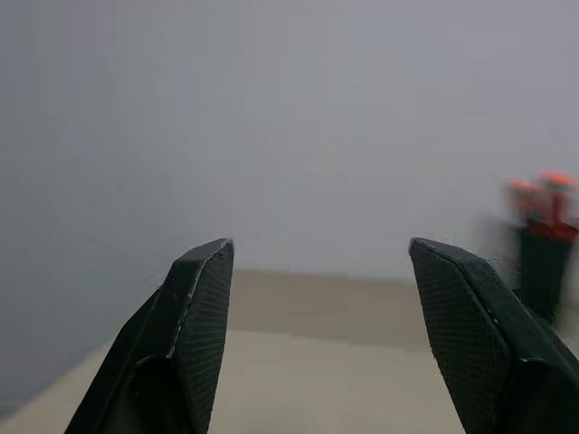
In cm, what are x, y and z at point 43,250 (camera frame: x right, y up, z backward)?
(-57.2, -7.4, -81.8)

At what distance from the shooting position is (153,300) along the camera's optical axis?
0.07 metres

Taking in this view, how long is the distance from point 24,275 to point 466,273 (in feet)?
3.38

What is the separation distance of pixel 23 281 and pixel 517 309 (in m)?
1.05

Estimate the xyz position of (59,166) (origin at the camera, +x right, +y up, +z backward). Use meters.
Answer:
(-0.521, 0.117, -0.796)

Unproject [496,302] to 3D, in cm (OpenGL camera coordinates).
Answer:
(3.8, -1.6, -6.5)

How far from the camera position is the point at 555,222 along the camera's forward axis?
416 mm

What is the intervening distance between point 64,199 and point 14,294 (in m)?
0.29

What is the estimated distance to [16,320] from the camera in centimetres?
87.0

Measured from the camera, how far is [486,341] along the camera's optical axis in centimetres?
6.3

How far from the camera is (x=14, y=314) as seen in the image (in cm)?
86.8

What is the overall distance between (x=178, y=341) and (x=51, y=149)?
92.0cm

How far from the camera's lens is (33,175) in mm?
808

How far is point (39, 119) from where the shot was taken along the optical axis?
0.80 metres

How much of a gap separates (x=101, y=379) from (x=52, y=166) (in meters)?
0.91

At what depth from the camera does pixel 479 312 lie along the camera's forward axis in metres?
0.07

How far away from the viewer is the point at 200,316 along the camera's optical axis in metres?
0.07
